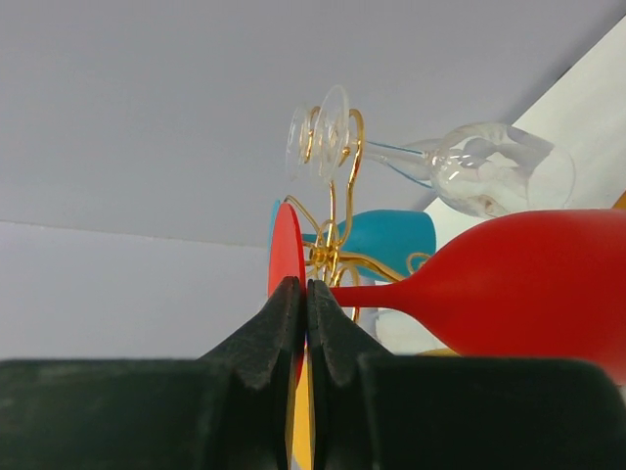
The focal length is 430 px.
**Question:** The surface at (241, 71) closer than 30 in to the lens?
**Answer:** Yes.

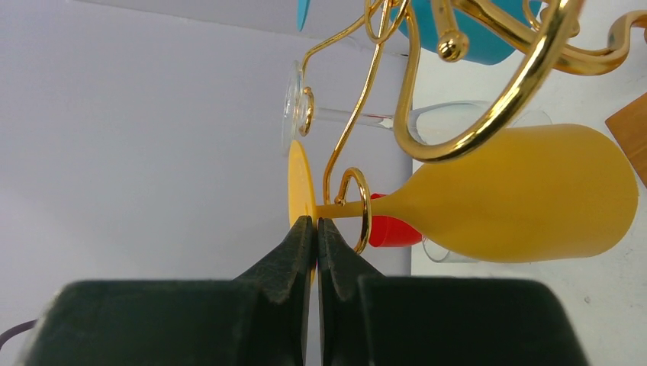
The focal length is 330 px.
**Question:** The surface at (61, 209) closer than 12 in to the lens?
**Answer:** No.

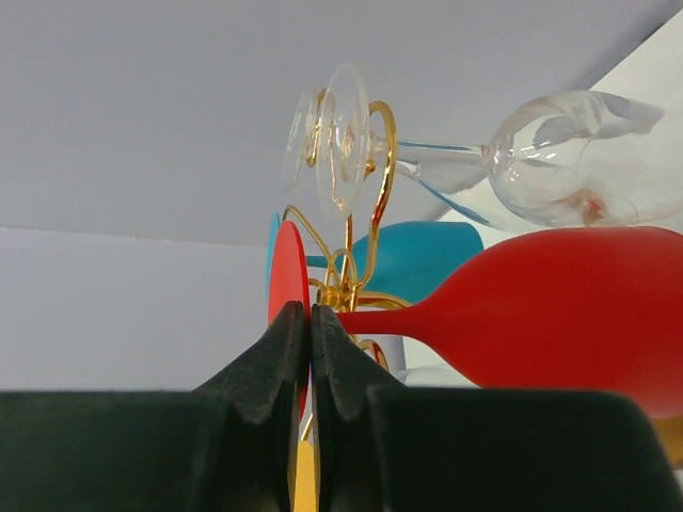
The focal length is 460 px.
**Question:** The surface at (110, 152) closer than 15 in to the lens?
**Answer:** No.

